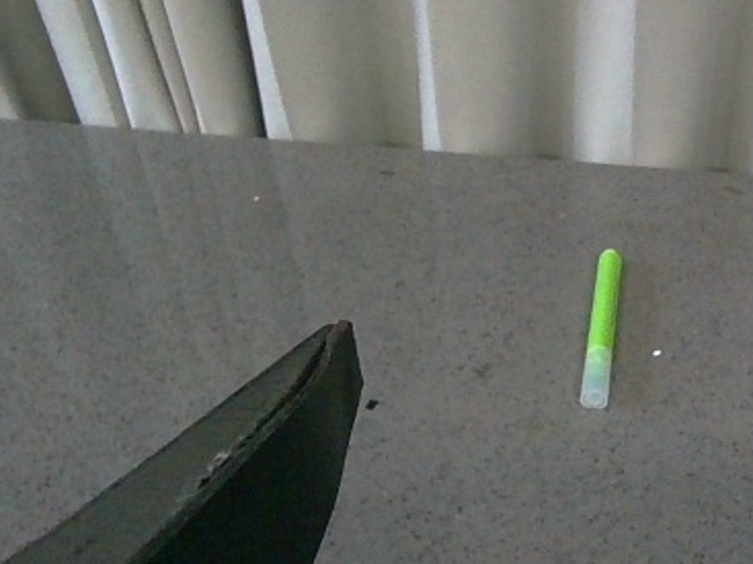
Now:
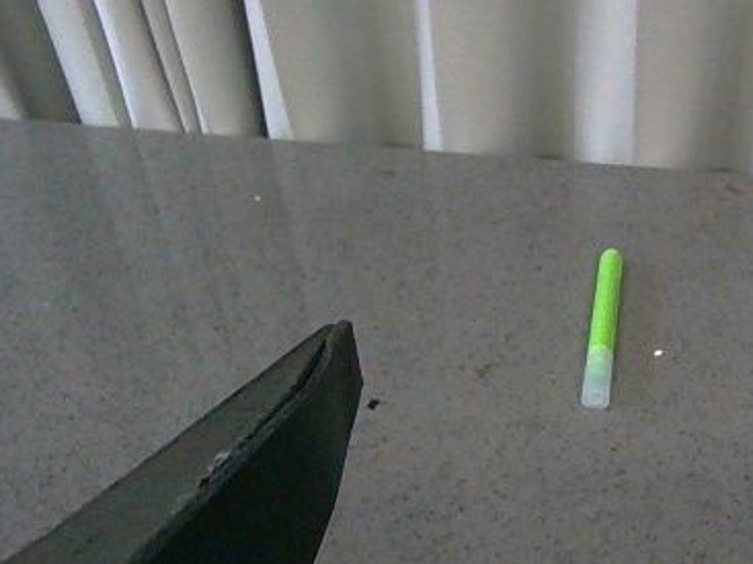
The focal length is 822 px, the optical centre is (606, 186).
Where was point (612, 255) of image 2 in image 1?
[611, 255]
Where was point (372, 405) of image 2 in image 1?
[371, 405]
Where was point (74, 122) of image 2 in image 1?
[73, 122]
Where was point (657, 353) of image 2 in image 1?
[656, 353]
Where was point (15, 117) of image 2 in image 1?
[14, 118]
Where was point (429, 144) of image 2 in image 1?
[428, 144]
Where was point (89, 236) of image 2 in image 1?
[87, 237]
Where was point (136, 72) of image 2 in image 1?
[135, 73]
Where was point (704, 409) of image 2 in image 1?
[703, 409]
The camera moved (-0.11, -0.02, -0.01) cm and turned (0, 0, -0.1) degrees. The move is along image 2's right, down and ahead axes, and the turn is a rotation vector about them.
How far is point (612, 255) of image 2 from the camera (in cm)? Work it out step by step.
Same point in image 1: (611, 255)
Lens distortion: small
With the camera's turn undone = (611, 255) rotated by (0, 0, 0.1) degrees = (611, 255)
Shift in x = 611 - 612 = -1 px, too small to triangulate
Depth ≈ 56.0 cm
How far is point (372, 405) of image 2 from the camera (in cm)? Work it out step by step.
Same point in image 1: (371, 405)
Lens distortion: small
With the camera's turn undone = (371, 405) rotated by (0, 0, 0.1) degrees = (371, 405)
Shift in x = 371 - 372 = -1 px, too small to triangulate
Depth ≈ 45.2 cm
